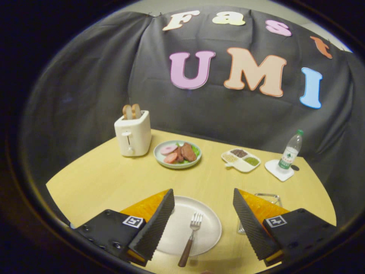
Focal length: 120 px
Input: Need depth of the white plate at (205, 232) from the camera.
A: 8.5 cm B: 13.5 cm C: 21.3 cm D: 5.4 cm
Output: C
Input: how far point (298, 210) from the white toaster at (133, 133)
A: 31.0 cm B: 53.7 cm
Output: B
Input: is point (246, 165) further away than 30 cm from cam
A: Yes B: No
Output: A
Input: Could you estimate how far point (252, 147) is from the camera?
A: 22.3 cm B: 40.1 cm C: 71.9 cm
Output: C
Input: Which one is less deep in the scene, point (272, 200) or the white toaster at (133, 133)?
A: the white toaster at (133, 133) B: point (272, 200)
Output: B
Input: Estimate the camera's range to point (293, 135).
A: 12.3 cm B: 55.8 cm C: 118.8 cm D: 26.2 cm
Output: B
